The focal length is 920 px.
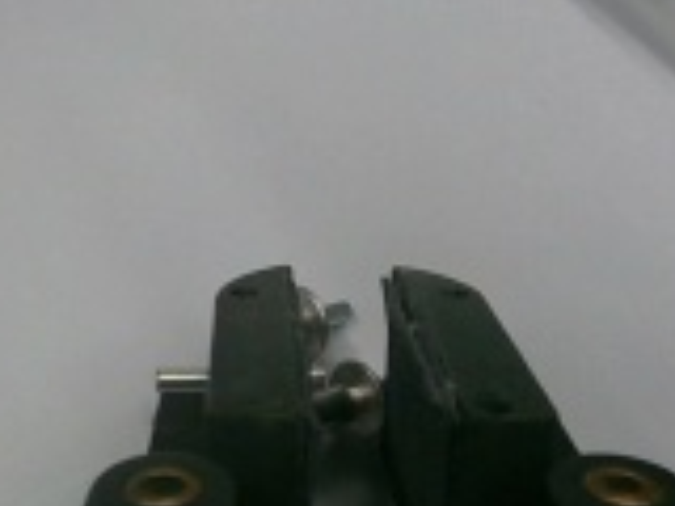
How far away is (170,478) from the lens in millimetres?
68

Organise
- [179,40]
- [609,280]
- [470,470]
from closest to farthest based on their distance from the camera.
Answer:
[470,470], [609,280], [179,40]

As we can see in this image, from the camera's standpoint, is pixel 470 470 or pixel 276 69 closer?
pixel 470 470

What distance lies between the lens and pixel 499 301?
126mm

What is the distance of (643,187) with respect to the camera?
0.448 feet

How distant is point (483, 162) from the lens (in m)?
0.14

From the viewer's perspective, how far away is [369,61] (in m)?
0.15

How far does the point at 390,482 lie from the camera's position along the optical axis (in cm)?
9.7

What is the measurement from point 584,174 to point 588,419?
0.04m

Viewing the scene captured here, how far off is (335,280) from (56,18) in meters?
0.07

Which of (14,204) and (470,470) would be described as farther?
(14,204)

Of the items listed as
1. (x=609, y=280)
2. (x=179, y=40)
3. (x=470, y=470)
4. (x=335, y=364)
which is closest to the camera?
(x=470, y=470)

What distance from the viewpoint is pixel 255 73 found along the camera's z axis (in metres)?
0.15

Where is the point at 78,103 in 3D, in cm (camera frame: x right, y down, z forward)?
(-4.1, -2.3, 14.2)

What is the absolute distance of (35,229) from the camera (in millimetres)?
130

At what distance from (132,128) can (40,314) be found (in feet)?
0.11

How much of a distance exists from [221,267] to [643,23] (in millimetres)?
81

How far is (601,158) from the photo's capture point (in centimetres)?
13.9

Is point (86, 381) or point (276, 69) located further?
point (276, 69)

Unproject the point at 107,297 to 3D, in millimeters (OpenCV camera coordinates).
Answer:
(-32, 6, 124)

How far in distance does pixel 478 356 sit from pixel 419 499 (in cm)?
1.4

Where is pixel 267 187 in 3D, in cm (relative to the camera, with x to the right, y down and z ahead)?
(-1.0, -0.9, 13.5)
